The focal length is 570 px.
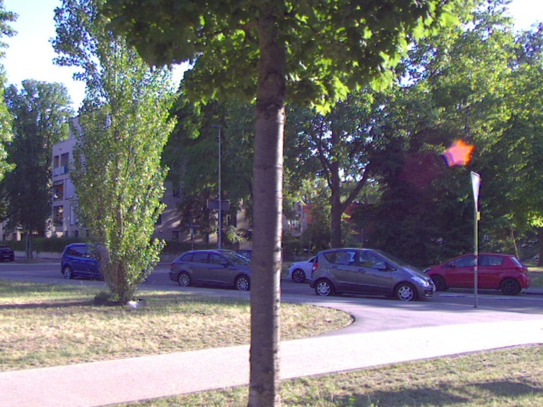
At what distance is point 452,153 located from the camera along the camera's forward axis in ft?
95.7

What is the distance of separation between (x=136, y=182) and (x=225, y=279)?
32.7ft

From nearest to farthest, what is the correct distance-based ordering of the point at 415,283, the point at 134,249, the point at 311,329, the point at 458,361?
the point at 458,361, the point at 311,329, the point at 134,249, the point at 415,283

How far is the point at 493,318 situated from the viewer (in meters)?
12.7

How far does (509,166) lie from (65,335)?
27.8 meters

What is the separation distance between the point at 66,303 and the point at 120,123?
365 cm

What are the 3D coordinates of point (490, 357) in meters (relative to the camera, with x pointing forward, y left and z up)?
(8.52, -3.06, -2.11)

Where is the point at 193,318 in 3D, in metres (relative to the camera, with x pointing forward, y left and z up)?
(10.13, 1.41, -1.99)

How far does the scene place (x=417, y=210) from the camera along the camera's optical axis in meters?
30.8

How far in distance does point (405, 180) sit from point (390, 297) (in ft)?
48.1

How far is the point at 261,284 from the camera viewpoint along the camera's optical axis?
170 inches

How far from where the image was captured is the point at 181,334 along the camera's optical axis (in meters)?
8.84

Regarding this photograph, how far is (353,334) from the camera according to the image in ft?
31.3

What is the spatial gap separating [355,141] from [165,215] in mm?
30658

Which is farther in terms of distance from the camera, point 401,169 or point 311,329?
point 401,169

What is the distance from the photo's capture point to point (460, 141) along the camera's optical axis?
31.1 metres

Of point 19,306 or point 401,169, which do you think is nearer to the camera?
point 19,306

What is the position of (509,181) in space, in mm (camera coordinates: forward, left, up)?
(30863, -11686, 988)

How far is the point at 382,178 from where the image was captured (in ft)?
103

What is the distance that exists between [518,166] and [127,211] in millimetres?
26478

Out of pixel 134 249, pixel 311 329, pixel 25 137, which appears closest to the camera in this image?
pixel 311 329

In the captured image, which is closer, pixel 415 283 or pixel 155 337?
pixel 155 337

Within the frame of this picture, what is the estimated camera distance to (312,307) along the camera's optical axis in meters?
12.6
